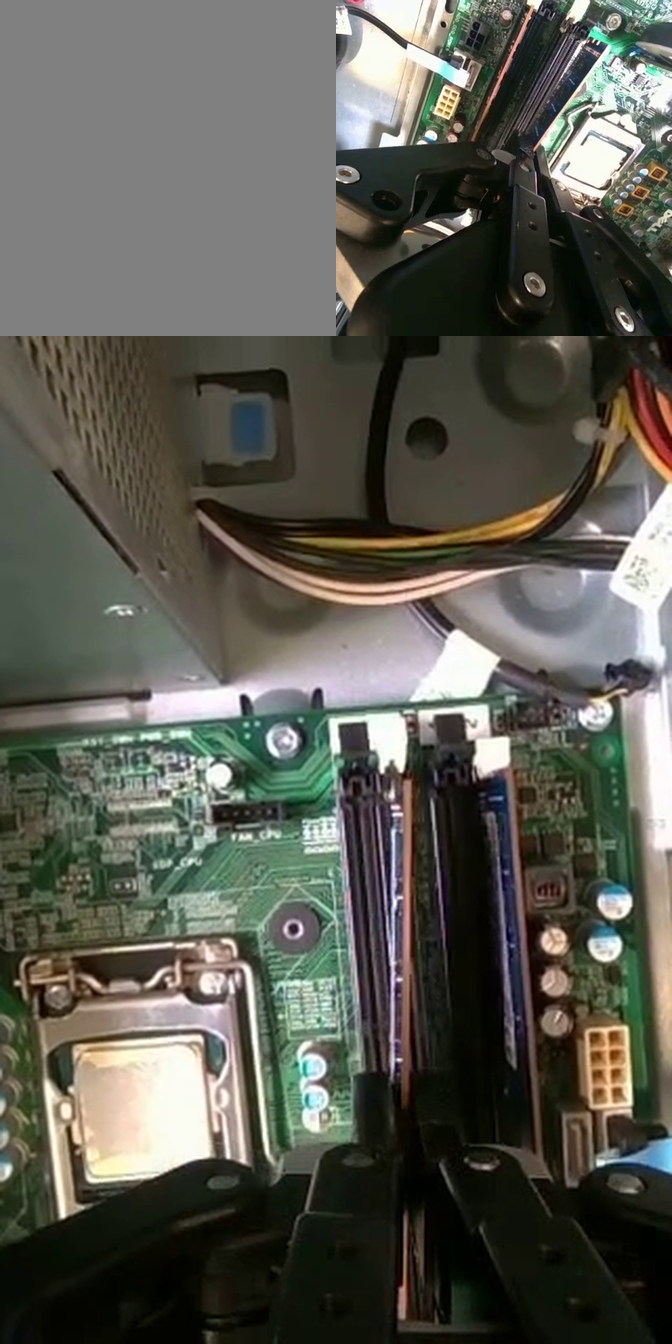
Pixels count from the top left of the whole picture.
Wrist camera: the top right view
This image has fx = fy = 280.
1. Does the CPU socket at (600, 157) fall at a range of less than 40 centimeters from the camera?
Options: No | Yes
Yes
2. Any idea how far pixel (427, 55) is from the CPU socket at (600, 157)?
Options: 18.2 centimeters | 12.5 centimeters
12.5 centimeters
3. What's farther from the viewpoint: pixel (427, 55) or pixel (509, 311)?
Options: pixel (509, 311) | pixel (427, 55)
pixel (427, 55)
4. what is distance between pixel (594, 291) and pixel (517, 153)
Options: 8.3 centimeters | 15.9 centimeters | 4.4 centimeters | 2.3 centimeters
8.3 centimeters
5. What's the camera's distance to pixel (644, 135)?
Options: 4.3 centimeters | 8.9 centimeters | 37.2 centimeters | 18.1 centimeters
18.1 centimeters
